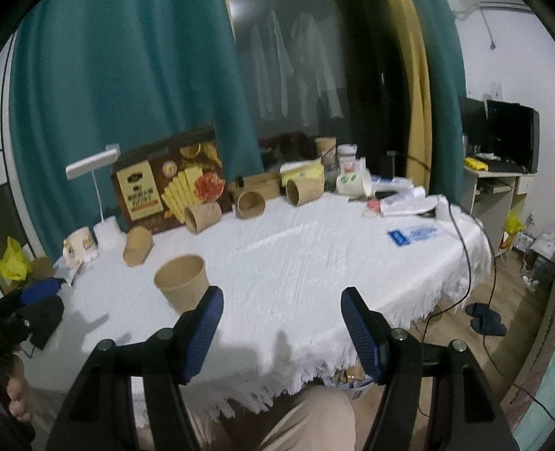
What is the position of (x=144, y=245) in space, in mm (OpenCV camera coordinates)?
(-317, 45, 464)

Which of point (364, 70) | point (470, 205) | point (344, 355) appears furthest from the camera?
point (364, 70)

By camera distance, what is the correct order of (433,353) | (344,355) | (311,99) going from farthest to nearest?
(311,99)
(344,355)
(433,353)

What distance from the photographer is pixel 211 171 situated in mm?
580

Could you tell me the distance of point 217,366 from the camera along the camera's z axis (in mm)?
215

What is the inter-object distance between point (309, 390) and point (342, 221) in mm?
357

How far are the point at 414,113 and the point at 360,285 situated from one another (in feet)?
2.85

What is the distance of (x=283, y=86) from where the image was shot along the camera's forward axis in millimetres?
1029

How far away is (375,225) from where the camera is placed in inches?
16.92

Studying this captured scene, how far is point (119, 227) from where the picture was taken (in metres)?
0.65

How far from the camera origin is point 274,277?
34.7cm

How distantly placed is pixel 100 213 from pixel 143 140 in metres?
0.27

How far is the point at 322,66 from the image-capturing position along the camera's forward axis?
1.09 metres

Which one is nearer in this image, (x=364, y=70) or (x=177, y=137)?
(x=177, y=137)

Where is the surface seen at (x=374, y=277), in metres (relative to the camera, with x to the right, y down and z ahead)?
(0.144, 0.077, 0.302)

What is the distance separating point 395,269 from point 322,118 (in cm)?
120.8

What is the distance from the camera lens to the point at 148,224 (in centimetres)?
57.5

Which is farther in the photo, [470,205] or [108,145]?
[470,205]

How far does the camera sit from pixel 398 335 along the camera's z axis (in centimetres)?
6.9

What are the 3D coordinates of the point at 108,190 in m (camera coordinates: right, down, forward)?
(-0.578, -0.123, 0.593)

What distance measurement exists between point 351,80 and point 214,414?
1.49 m

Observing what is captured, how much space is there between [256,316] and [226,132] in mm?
561
